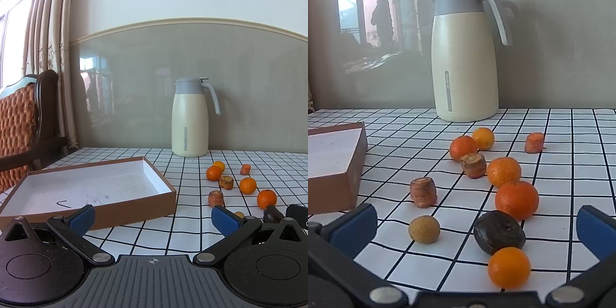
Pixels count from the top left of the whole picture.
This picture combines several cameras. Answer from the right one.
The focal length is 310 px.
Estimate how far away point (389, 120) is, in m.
0.671
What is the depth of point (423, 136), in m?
0.560
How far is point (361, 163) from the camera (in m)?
0.432
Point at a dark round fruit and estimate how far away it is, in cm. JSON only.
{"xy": [499, 232], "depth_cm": 23.9}
